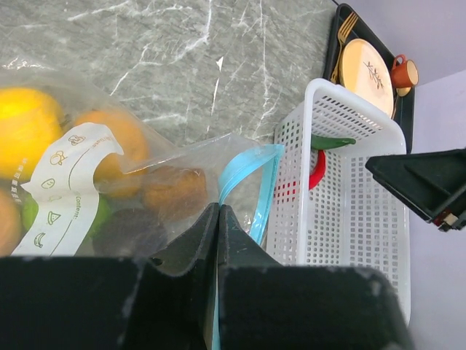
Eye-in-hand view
my fingertips and the green fruit located at (30, 208): how far apart? (in cm) Roughly is fine. Spell it out.
Answer:
nineteen centimetres
Should the end effector go left or right so it's aligned with the green pepper located at (319, 142)?
Answer:
right
Tell me the gap between the fingertips and the bag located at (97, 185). (in cm) Roughly is fine. Spell it out.
Answer:
seventeen centimetres
The orange fruit located at (31, 116) left of the gripper? (yes/no)
Answer:
yes
Tell me the distance between the camera and the green pepper located at (319, 142). (in cm) Roughly is fine. Spell it out.
Answer:
forty-nine centimetres
How far ahead, along the approach direction, is the orange fruit located at (31, 116) from the gripper fingers? (in cm) Roughly is fine. Spell it out.
Answer:
eleven centimetres
